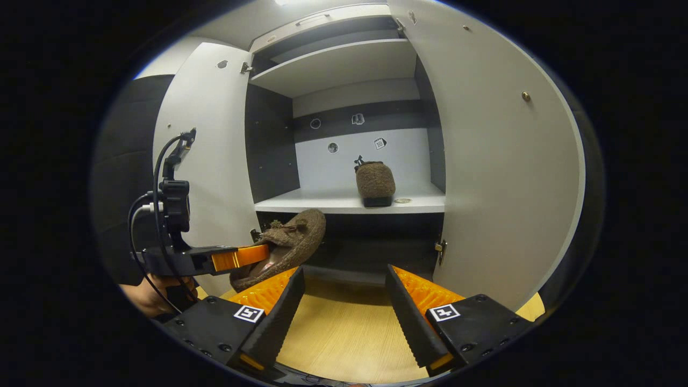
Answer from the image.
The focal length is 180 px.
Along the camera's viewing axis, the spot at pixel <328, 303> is 398 millimeters out.
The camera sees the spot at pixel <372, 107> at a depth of 517 millimeters.
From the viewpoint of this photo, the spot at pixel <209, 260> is 162 millimeters away.
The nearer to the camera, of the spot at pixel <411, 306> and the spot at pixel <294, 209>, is the spot at pixel <411, 306>.
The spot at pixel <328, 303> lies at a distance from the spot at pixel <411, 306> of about 429 millimeters.
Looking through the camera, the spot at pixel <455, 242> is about 213 millimeters away.
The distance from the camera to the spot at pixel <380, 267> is 395 millimeters.
